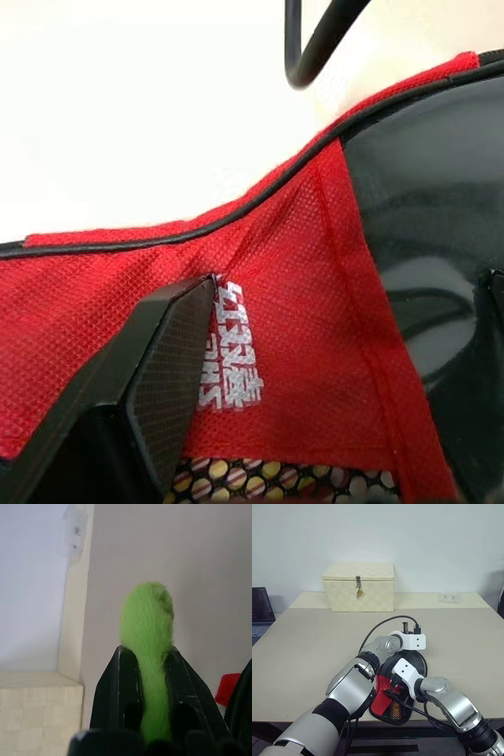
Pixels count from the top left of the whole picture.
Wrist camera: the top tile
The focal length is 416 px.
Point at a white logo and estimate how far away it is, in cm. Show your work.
Position in the image: (236, 345)
Edges: (228, 409), (243, 292)
Size in pixels = sqrt((243 - 228)**2 + (409 - 292)**2) = 118 px
Real size ~ 2.7 cm
Depth = focal length * real size / size in pixels = 416 * 2.7 / 118 = 9.5 cm
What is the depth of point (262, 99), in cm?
14.0
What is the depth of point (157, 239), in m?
0.104
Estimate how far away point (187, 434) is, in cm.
8.6
